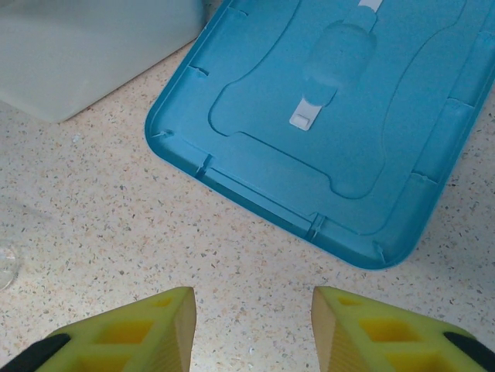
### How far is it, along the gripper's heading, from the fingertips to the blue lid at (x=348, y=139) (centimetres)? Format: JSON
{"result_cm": 18.1}

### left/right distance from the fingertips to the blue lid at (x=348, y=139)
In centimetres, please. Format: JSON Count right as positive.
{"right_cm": 8.2}

